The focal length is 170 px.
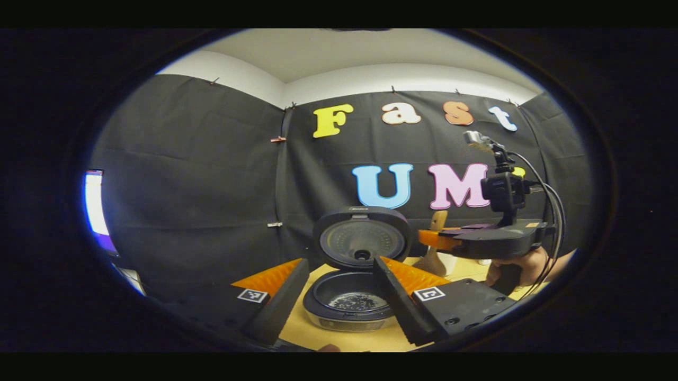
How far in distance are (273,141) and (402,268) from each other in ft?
3.923

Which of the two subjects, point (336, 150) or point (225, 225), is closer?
point (225, 225)

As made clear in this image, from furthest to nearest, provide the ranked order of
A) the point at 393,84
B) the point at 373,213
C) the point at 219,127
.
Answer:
1. the point at 393,84
2. the point at 219,127
3. the point at 373,213

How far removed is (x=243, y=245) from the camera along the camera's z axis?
2.818 ft

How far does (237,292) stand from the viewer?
67 mm

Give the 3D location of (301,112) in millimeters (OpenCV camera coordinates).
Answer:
(-284, -696, 1122)

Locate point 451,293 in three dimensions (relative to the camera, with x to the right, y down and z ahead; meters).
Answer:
(0.062, 0.063, 0.061)

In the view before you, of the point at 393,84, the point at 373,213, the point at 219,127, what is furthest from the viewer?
the point at 393,84

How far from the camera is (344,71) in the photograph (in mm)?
1168

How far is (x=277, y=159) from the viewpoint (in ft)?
3.702

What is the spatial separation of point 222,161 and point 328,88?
111.2 centimetres

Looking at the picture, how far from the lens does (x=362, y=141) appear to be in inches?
37.70

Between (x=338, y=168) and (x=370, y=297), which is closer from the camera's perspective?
(x=370, y=297)

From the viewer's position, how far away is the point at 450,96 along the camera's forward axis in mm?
734

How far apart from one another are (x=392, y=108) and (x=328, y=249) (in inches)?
38.42

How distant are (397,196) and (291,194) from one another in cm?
68.1

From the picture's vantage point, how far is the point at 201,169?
25.39 inches

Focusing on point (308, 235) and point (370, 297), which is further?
point (308, 235)

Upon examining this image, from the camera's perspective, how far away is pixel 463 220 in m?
0.726

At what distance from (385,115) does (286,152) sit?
2.363 ft

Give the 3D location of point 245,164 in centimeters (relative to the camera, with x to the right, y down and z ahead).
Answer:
(-56.0, -19.4, 89.3)

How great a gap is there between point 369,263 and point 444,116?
3.247ft

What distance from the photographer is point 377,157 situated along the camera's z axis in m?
0.923
